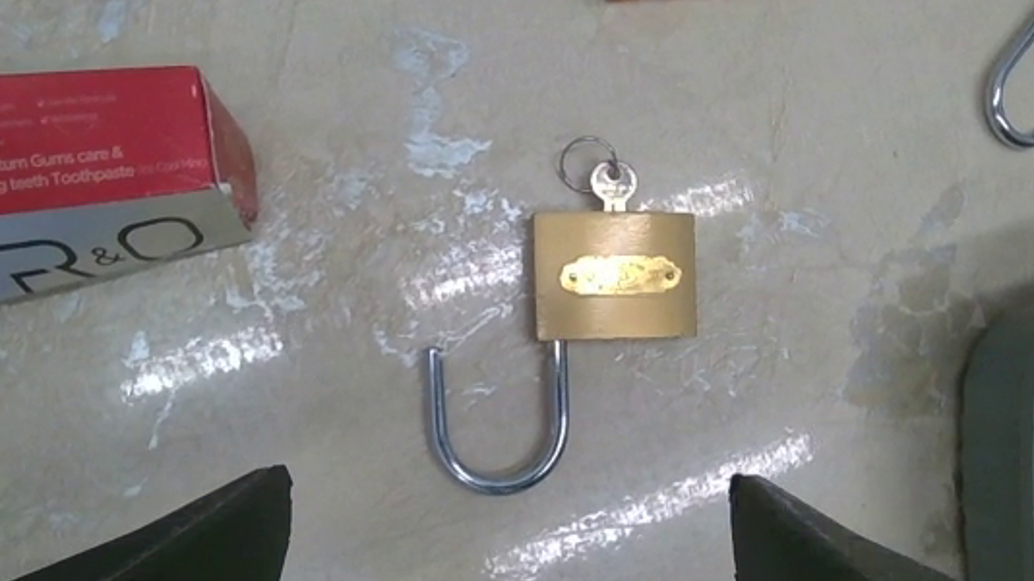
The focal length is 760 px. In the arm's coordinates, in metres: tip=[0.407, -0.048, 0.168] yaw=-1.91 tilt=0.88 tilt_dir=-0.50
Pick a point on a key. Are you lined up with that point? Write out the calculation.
Key: at (610, 186)
Where the gripper would land, going straight down: (450, 433)
Offset right in the picture ≈ 0.063 m
Offset up in the picture ≈ 0.099 m
Picture right, in the arm's axes = (cos(yaw), sin(yaw)) = (cos(-1.91), sin(-1.91)) = (-0.333, -0.943)
Picture up, in the arm's axes = (-sin(yaw), cos(yaw)) = (0.943, -0.333)
Move = offset right × picture right + offset up × picture up = 0.063 × (-0.333, -0.943) + 0.099 × (0.943, -0.333) = (0.072, -0.092) m
New position = tip + move = (0.407, -0.048) + (0.072, -0.092) = (0.479, -0.140) m
Distance to move = √(0.072² + (-0.092)²) = 0.117 m
Lined up (within 0.02 m)? 0.117 ≥ 0.02, so no
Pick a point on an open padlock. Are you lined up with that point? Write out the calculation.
Open padlock: at (616, 275)
Where the gripper would land, going straight down: (450, 433)
Offset right in the picture ≈ 0.063 m
Offset up in the picture ≈ 0.062 m
Picture right, in the arm's axes = (cos(yaw), sin(yaw)) = (cos(-1.91), sin(-1.91)) = (-0.333, -0.943)
Picture up, in the arm's axes = (-sin(yaw), cos(yaw)) = (0.943, -0.333)
Move = offset right × picture right + offset up × picture up = 0.063 × (-0.333, -0.943) + 0.062 × (0.943, -0.333) = (0.037, -0.080) m
New position = tip + move = (0.407, -0.048) + (0.037, -0.080) = (0.444, -0.128) m
Distance to move = √(0.037² + (-0.080)²) = 0.088 m
Lined up (within 0.02 m)? 0.088 ≥ 0.02, so no
